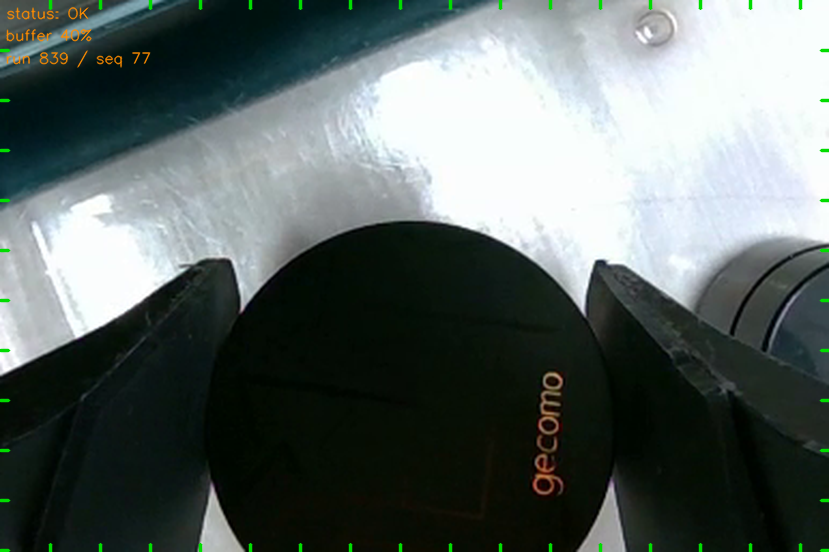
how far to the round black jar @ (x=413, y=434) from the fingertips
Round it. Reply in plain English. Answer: Approximately 5 centimetres.
